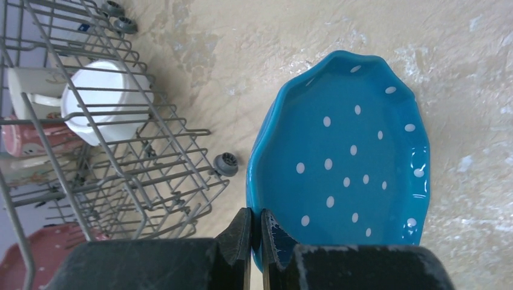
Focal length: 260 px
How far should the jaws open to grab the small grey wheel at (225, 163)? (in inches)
roughly 1.3 inches
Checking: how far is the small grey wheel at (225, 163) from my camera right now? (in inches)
It's about 13.7 inches away.
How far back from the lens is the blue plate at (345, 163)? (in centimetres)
19.0 centimetres.
